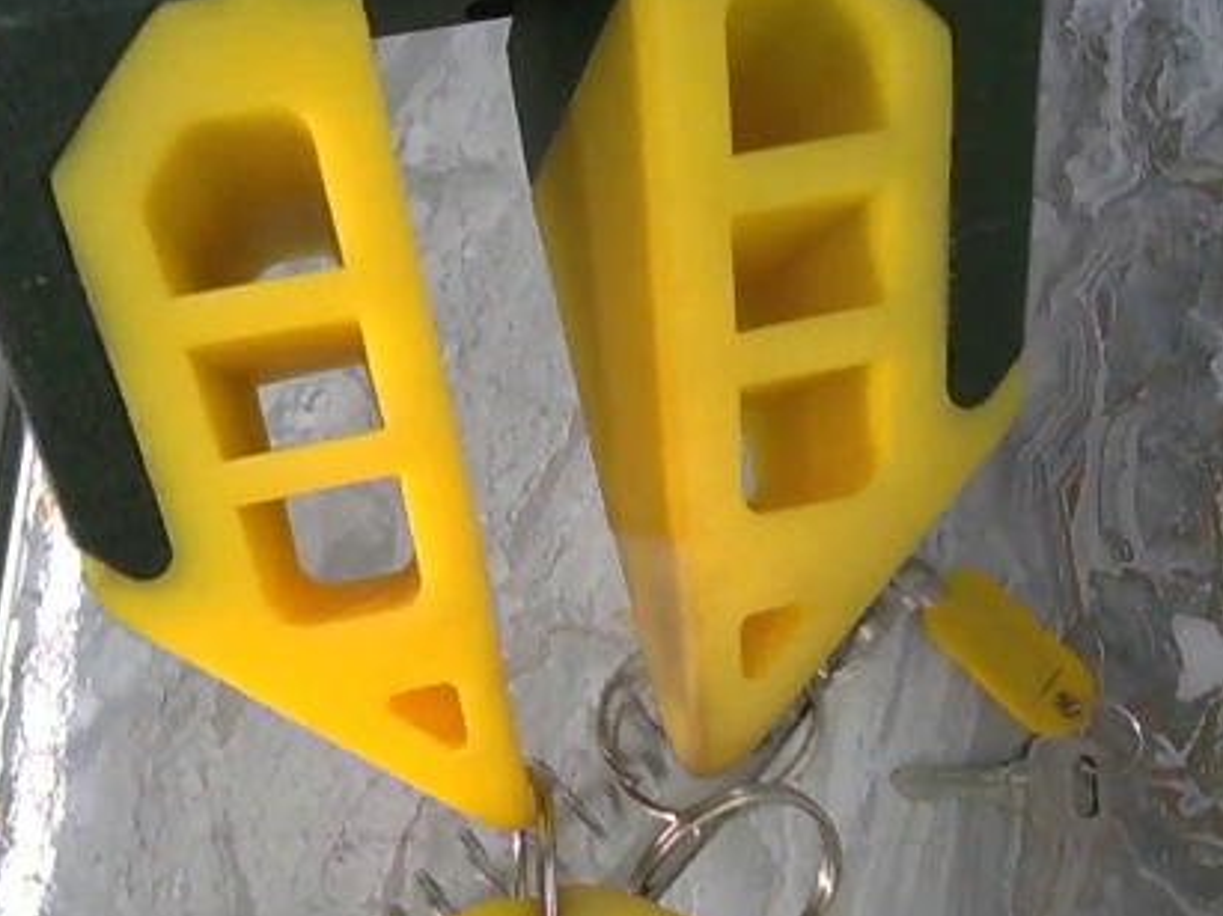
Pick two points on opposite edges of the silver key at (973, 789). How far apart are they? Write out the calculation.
True span ≈ 5.2 cm
Edges: (897, 789), (1105, 789)
Apparent span = 1105 - 897 = 208 px
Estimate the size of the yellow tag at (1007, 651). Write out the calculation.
True span ≈ 4.6 cm
Edges: (944, 591), (1084, 724)
Apparent span = √((1084 - 944)² + (724 - 591)²) = 193 px
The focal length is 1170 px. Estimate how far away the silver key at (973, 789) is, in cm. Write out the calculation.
Distance from the camera = focal length · true span / apparent span = 1170 · 5.2 / 208 = 29.2 cm
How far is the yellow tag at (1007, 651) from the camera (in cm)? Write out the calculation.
Distance from the camera = focal length · true span / apparent span = 1170 · 4.6 / 193 = 27.9 cm
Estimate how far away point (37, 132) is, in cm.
6.7
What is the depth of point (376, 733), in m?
0.084
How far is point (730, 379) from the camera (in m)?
0.079
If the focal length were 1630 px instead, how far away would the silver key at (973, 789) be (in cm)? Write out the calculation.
Distance from the camera = focal length · true span / apparent span = 1630 · 5.2 / 208 = 40.8 cm
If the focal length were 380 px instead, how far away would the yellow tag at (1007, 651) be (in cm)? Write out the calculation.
Distance from the camera = focal length · true span / apparent span = 380 · 4.6 / 193 = 9.1 cm
